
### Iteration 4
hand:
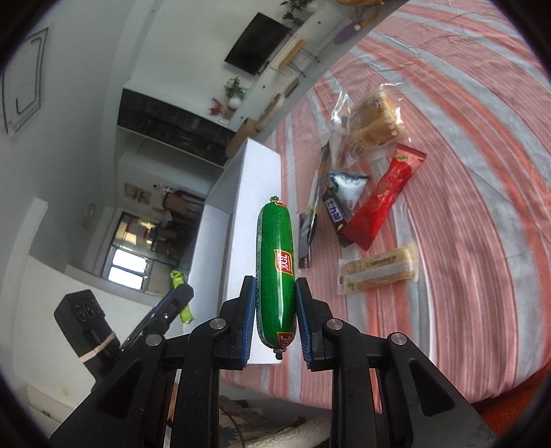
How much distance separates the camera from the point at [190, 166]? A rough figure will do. Around 419 cm.
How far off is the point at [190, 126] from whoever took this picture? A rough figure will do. The camera is 291 cm from the point at [190, 126].
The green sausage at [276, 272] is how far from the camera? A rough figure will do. It's about 11 cm away.
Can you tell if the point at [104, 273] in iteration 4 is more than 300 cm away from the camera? yes
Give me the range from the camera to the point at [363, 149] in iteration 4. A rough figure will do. It's 24 cm away.

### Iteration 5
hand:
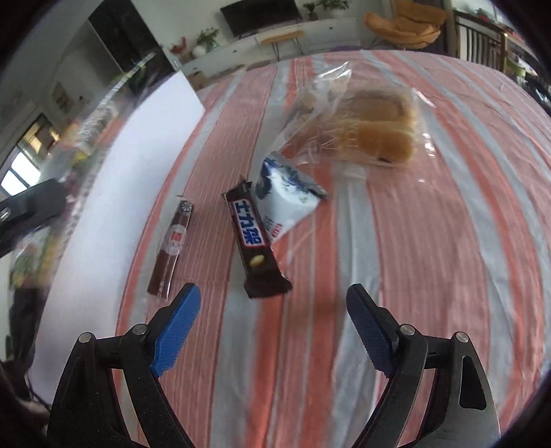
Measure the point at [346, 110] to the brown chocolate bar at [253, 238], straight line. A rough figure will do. Roughly 12 cm.
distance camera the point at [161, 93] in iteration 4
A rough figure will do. Its depth is about 244 cm.
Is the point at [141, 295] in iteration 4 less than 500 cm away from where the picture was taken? yes

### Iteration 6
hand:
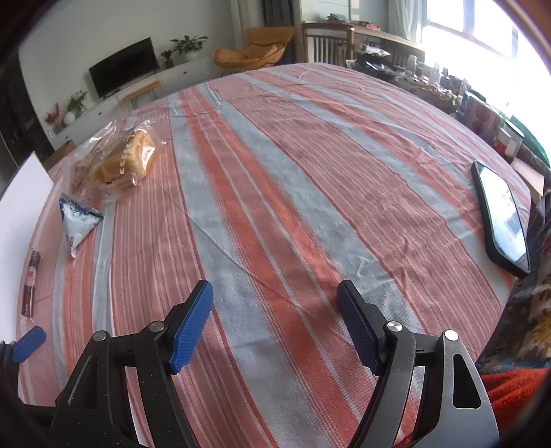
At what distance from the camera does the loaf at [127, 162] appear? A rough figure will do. It's 17 cm away.

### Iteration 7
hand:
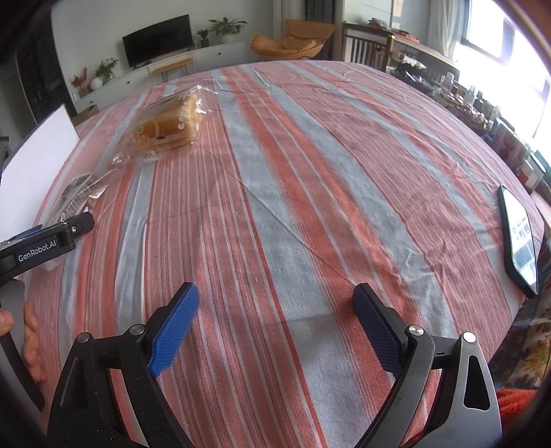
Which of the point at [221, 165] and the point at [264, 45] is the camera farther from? The point at [264, 45] is more distant.
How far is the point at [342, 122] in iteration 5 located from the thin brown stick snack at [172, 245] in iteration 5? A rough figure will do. approx 17 cm
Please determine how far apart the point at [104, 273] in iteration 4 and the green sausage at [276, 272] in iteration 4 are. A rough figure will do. 521 cm or so.
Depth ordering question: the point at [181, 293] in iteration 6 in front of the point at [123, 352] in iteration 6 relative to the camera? no
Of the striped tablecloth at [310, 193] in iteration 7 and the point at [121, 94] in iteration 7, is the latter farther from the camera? yes
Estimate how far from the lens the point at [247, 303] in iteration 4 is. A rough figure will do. Maybe 9 cm.
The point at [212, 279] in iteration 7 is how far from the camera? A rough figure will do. Its depth is about 12 cm.
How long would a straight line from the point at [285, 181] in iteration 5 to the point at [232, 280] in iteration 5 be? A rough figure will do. About 8 cm.
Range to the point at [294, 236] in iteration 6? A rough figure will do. About 14 cm from the camera.
